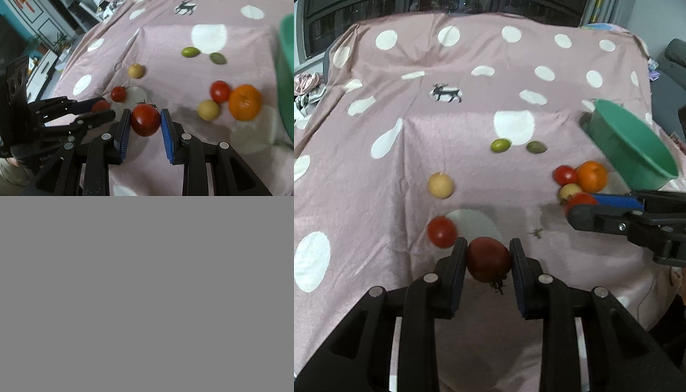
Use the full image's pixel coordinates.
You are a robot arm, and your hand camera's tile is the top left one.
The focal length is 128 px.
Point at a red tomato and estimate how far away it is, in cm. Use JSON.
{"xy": [145, 119], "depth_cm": 10.8}
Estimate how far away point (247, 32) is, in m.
0.155
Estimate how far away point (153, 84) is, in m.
0.221
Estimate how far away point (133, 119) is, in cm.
11.3
